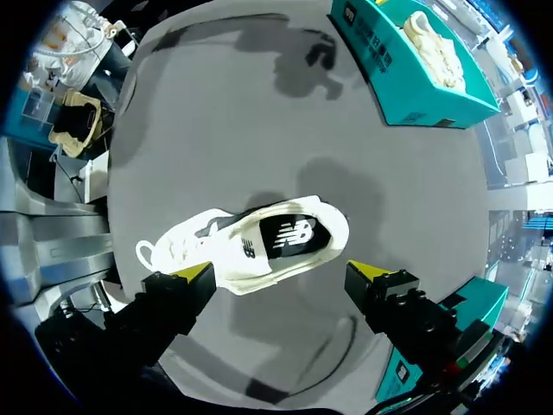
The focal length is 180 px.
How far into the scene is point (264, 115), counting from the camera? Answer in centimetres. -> Approx. 28.2 centimetres
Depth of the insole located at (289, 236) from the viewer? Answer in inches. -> Approx. 9.0 inches
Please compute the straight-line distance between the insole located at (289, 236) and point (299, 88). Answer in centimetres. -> Approx. 25.0 centimetres
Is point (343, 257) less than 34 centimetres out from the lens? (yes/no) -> Yes
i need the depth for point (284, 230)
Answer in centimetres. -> Approx. 23.0 centimetres
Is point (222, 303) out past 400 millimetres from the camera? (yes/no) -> No
